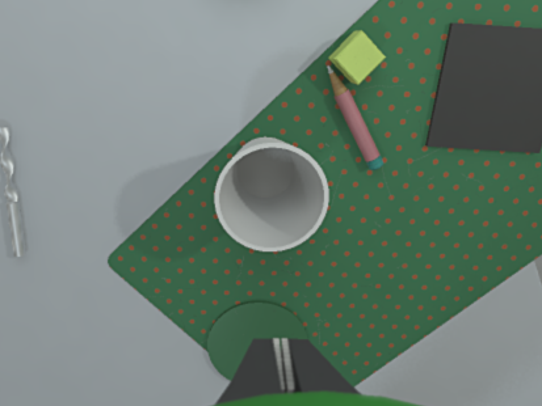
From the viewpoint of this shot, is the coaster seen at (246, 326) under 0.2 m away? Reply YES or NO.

NO

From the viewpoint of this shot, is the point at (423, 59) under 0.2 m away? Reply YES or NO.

NO

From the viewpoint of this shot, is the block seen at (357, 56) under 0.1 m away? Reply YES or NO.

NO

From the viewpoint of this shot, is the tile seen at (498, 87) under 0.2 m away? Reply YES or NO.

NO

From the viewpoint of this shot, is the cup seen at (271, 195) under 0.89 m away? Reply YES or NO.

YES

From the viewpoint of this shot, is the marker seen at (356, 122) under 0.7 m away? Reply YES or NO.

YES

